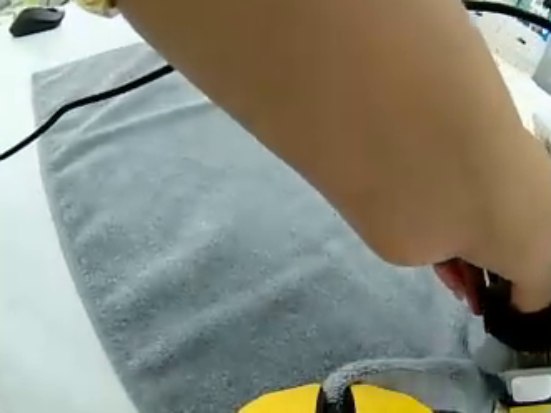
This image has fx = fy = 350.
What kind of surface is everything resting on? It is a smooth white surface, like a tabletop.
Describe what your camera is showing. A person's bare arm reaches across a grey towel spread on a white surface, with a black cable running behind the arm and yellow gripper tips at the bottom edge.
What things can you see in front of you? A towel, a person's arm, a black cable, a computer mouse and yellow gripper fingers
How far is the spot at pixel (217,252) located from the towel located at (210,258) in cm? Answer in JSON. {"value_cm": 0.7}
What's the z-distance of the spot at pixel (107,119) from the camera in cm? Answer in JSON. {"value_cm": 29.0}
